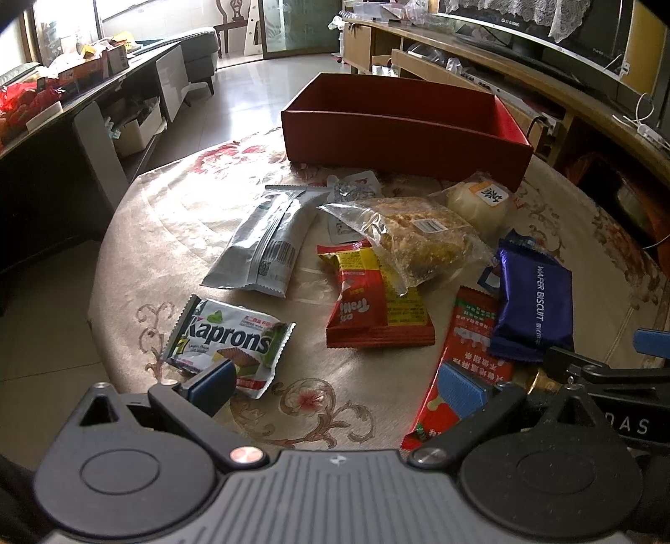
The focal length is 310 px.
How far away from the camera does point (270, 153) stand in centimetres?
36.2

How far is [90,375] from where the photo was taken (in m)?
0.43

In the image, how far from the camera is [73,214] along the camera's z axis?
0.45m

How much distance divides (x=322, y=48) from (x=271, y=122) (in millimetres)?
1809

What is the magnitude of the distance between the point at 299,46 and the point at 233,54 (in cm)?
87.3

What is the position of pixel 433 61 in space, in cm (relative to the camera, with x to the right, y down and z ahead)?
(27.4, -65.3, 67.8)

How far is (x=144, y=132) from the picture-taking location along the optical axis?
70.9 cm

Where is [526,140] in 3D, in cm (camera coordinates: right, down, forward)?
(21.0, -16.7, 27.0)

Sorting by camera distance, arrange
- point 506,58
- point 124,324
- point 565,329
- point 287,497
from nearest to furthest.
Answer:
point 287,497, point 565,329, point 124,324, point 506,58

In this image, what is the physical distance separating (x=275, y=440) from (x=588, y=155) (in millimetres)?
630

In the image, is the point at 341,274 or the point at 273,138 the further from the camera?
the point at 273,138

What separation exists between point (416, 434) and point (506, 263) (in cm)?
14.9

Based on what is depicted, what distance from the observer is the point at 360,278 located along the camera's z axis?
0.698ft

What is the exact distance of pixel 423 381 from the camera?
19.6 cm

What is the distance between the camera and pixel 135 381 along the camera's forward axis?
192 millimetres

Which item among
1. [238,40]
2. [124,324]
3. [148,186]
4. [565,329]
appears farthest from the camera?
[238,40]

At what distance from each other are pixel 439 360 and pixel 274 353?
0.11 m

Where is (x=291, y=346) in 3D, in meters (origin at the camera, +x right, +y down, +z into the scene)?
(-0.031, 0.038, 0.212)

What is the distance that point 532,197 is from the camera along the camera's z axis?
12.51 inches

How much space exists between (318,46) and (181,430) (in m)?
3.00

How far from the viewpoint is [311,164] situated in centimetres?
34.5

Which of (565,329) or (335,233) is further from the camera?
(335,233)

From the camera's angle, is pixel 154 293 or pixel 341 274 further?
pixel 154 293
